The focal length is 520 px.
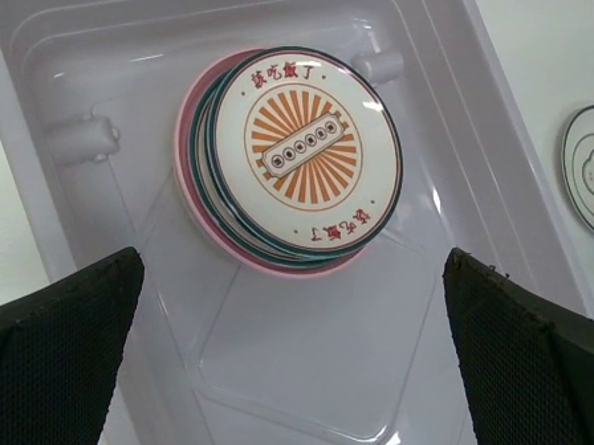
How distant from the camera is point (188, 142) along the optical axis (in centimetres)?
38.9

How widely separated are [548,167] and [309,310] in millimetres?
354

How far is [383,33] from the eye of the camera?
0.522m

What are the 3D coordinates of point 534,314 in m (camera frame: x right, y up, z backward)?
(0.044, -0.017, -0.095)

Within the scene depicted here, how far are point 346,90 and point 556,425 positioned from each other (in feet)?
1.345

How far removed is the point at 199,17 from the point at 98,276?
0.351 meters

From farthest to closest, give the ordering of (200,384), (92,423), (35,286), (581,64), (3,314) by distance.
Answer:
(581,64) > (200,384) > (35,286) > (92,423) > (3,314)

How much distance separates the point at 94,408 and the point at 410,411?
41.1 cm

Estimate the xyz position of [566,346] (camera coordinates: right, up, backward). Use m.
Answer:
(0.042, -0.019, -0.081)

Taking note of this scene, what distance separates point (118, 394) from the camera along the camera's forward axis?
29.5 centimetres

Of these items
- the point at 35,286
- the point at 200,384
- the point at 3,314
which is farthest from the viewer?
the point at 200,384

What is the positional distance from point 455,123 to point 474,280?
0.404m

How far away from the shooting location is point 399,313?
1.621ft

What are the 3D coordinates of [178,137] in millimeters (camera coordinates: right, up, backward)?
(-87, 63, -384)

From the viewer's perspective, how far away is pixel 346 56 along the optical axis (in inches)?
20.30

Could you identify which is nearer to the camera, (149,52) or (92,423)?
(92,423)

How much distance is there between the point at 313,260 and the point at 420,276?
0.143m

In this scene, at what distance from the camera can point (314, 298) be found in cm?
46.3

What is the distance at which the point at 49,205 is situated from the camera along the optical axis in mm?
294

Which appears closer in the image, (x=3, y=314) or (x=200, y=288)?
(x=3, y=314)

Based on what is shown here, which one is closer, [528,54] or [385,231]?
[385,231]

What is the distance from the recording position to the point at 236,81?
0.412 metres

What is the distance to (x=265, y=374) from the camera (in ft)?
1.429
